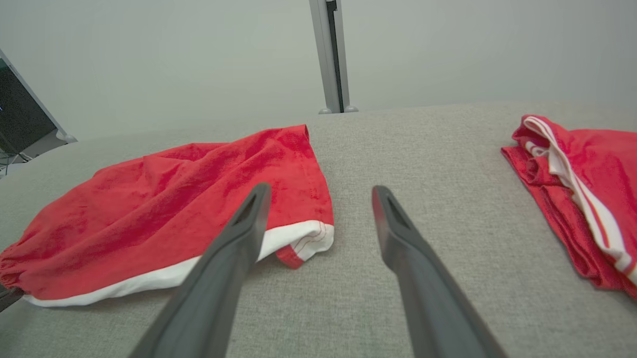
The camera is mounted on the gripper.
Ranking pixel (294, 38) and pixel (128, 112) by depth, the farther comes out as pixel (128, 112).
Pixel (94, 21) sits 64.9 centimeters from the camera.
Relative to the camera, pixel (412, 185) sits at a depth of 24.0 centimeters.
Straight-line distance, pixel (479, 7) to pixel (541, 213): 50.5 centimeters.
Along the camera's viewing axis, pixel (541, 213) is 19.5 centimeters out.
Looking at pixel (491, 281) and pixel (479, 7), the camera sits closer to pixel (491, 281).
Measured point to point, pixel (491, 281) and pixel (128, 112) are 101.2 centimeters apart.
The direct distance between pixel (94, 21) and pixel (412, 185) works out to 89.1 centimeters.
